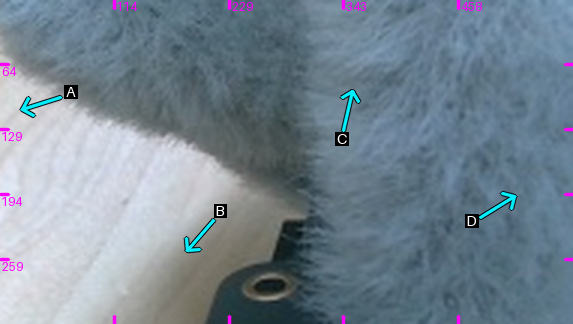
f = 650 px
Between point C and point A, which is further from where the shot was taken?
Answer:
Point A.
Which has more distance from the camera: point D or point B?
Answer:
Point B.
